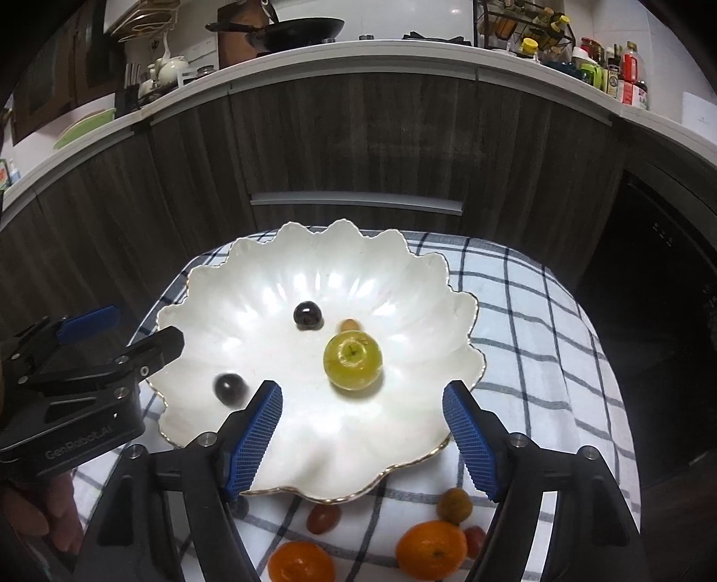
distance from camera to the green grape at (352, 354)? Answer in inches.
It's about 8.2 inches away.
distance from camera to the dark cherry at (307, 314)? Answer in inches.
It's about 10.6 inches away.
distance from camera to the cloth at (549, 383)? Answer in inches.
It's about 8.6 inches away.
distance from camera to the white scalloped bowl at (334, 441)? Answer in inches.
It's about 7.8 inches away.
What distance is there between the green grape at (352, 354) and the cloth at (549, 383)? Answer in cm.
Just about 19.4 centimeters.
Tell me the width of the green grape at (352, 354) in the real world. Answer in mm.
Looks like 46 millimeters.
